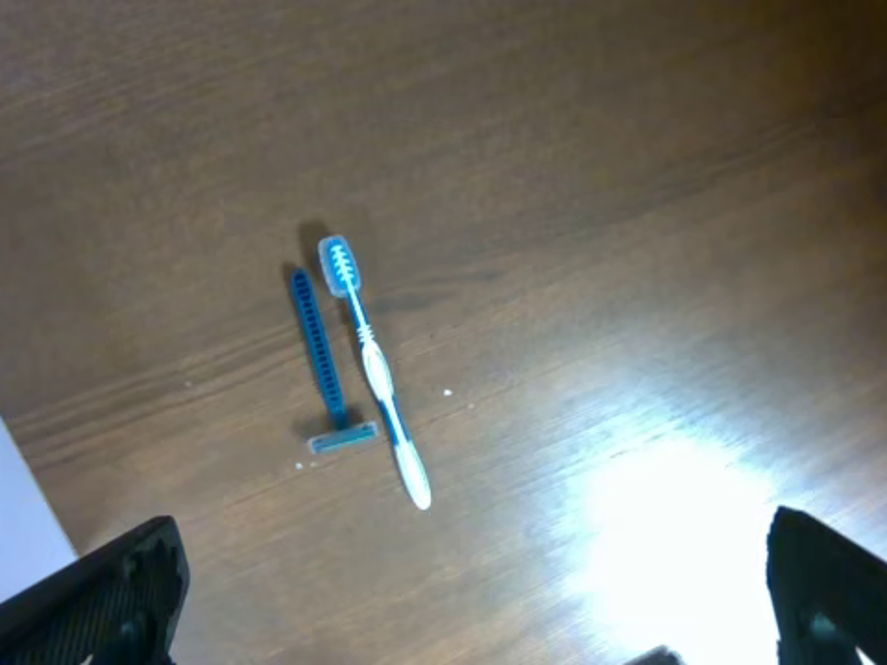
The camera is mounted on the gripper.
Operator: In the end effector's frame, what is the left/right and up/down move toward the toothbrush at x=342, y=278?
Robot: 7.0 centimeters left and 5.2 centimeters down
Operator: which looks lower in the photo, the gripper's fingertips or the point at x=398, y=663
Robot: the point at x=398, y=663
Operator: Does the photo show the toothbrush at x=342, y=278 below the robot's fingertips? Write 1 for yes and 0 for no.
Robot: 0
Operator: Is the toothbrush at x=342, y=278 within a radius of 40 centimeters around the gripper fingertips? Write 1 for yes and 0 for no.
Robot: 1
